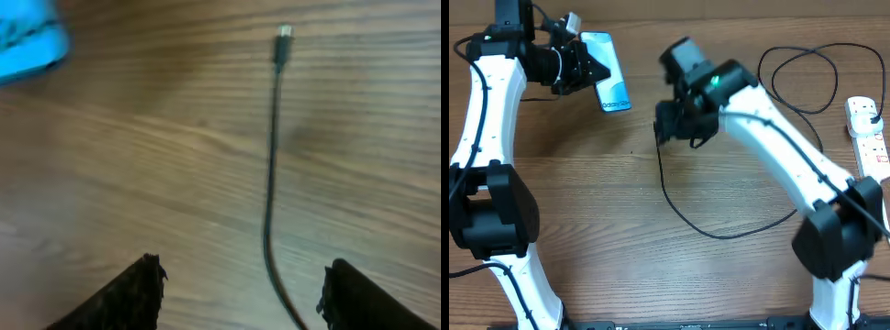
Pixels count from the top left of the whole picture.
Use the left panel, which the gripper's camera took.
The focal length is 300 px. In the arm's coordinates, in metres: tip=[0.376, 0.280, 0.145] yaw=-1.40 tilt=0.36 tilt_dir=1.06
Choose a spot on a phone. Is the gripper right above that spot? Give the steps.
Phone: pixel (4, 41)
Where the gripper would land: (303, 170)
Gap right in the image ≈ -0.080 m
Gap up in the image ≈ 0.073 m
Image right, in the arm's axes = (cos(yaw), sin(yaw)) = (cos(-1.40), sin(-1.40)) = (0.170, -0.985)
Image up, in the arm's axes = (-sin(yaw), cos(yaw)) = (0.985, 0.170)
Move = gap right × image right + gap up × image up = -0.080 × (0.170, -0.985) + 0.073 × (0.985, 0.170) = (0.058, 0.091) m
Goal = tip + move = (0.376, 0.280) + (0.058, 0.091) = (0.434, 0.371) m
Length of the move = √(0.058² + 0.091²) = 0.108 m
Lined up (within 0.02 m)? 0.108 ≥ 0.02, so no
